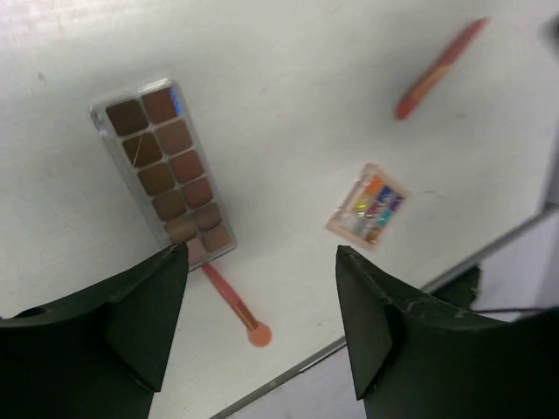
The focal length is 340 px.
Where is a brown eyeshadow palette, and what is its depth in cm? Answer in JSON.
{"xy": [169, 169], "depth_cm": 22.3}
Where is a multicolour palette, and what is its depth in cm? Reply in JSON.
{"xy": [370, 206], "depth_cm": 32.7}
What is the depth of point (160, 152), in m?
0.21
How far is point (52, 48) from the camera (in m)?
0.17
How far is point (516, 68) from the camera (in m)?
0.35
